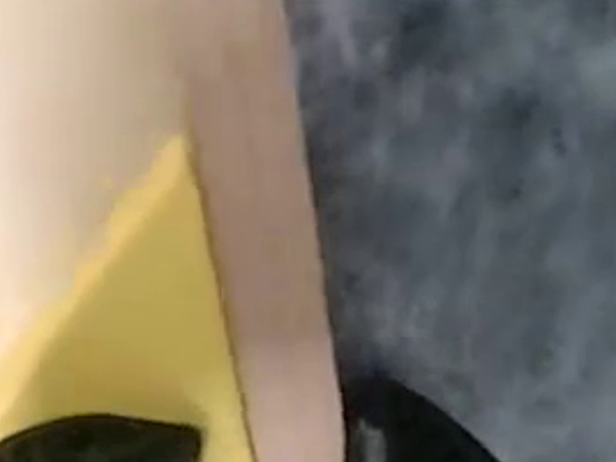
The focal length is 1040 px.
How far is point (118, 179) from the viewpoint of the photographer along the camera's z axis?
97 mm

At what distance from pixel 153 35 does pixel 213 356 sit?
0.037m

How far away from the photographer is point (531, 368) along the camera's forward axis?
0.114 metres

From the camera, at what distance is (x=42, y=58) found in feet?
0.292

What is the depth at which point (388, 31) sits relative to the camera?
9.1cm

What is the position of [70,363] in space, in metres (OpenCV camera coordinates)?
(-0.025, 0.014, 0.109)

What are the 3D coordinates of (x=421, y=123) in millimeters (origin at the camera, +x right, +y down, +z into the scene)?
(10, -10, 97)

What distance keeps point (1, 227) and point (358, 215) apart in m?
0.035

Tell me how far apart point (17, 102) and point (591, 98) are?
0.052m

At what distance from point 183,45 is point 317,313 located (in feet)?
0.107

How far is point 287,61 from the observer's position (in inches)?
3.62

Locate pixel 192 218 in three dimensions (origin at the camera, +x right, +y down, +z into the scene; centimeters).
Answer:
(-1.1, -0.1, 10.0)

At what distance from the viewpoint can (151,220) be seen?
0.100 m

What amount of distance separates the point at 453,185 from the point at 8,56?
43mm

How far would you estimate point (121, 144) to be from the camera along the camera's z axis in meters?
0.095

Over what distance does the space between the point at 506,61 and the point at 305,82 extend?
0.058 ft

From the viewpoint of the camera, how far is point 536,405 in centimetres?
11.7

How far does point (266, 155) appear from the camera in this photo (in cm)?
9.7
